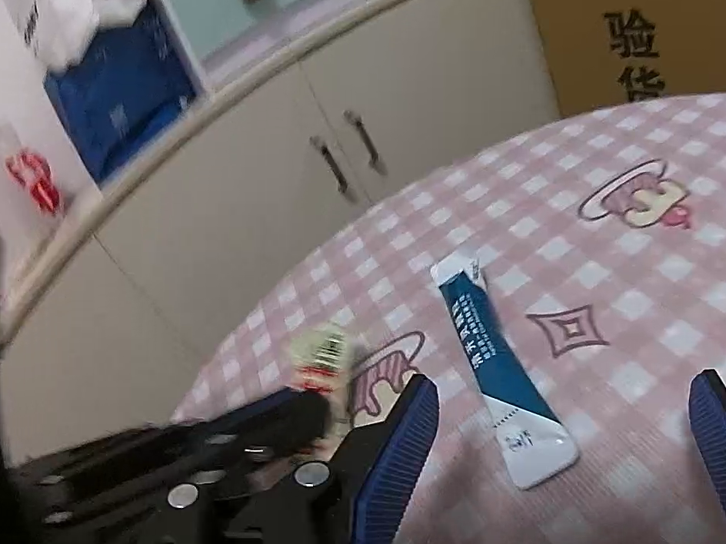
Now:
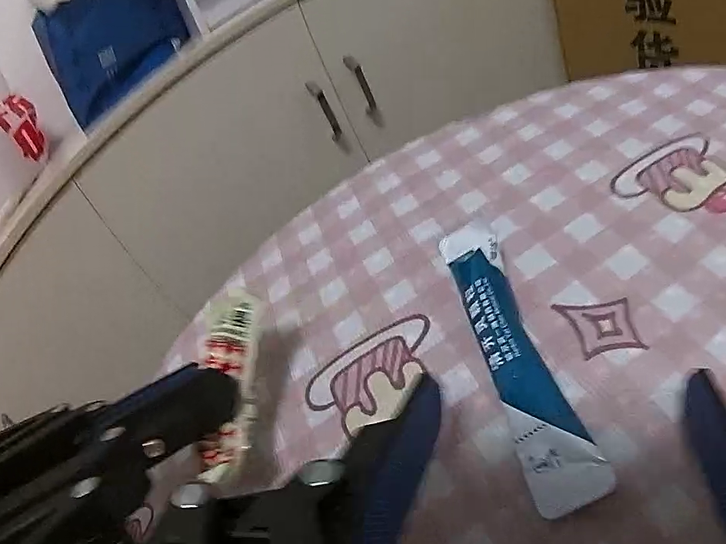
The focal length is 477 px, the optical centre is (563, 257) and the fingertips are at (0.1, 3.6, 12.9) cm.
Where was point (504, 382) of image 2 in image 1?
[484, 378]
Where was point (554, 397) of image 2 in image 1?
[527, 388]
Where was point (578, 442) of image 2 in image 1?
[546, 422]
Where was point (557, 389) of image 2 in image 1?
[530, 382]
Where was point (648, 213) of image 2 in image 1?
[611, 232]
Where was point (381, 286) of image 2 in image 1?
[383, 310]
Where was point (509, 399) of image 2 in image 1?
[488, 391]
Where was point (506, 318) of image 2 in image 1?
[485, 325]
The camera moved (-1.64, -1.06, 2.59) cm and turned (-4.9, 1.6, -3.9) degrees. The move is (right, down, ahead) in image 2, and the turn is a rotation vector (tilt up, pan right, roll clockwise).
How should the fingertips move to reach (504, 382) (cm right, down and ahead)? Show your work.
Same point in image 1: (484, 378)
Lens distortion: small
With the camera's turn undone = (484, 378) rotated by (4.9, -1.6, 3.9) degrees = (465, 330)
Disparity in y = 330 - 382 = -52 px
Pixels from centre = 330 - 257 = 73 px
Depth = (focal length · move down - pixels from centre · move ahead) / disparity = (477 · (-1.06) - 73 · 2.59) / (-52) = (-505.62 - 189.07) / (-52) = -694.69 / (-52) = 13.4 cm
Right of the camera = (x - centre x) · depth / focal length = (504 - 563) · 13.4 / 477 = -1.7 cm
Down from the camera = (y - centre y) · depth / focal length = (382 - 257) · 13.4 / 477 = 3.5 cm
From the fingertips = (right, down, depth) - fingertips = (-1.7, 3.5, 13.4) - (0.1, 3.6, 12.9) = (-1.8, -0.1, 0.5) cm
Between the fingers? yes
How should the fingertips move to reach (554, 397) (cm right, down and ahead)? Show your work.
Same point in image 1: (527, 388)
Lens distortion: small
With the camera's turn undone = (527, 388) rotated by (4.9, -1.6, 3.9) degrees = (507, 342)
Disparity in y = 342 - 397 = -55 px
Pixels from centre = 342 - 257 = 85 px
Depth = (focal length · move down - pixels from centre · move ahead) / disparity = (477 · (-1.06) - 85 · 2.59) / (-55) = (-505.62 - 220.15) / (-55) = -725.77 / (-55) = 13.2 cm
Right of the camera = (x - centre x) · depth / focal length = (554 - 563) · 13.2 / 477 = -0.2 cm
Down from the camera = (y - centre y) · depth / focal length = (397 - 257) · 13.2 / 477 = 3.9 cm
From the fingertips = (right, down, depth) - fingertips = (-0.2, 3.9, 13.2) - (0.1, 3.6, 12.9) = (-0.3, 0.3, 0.3) cm
Between the fingers? yes
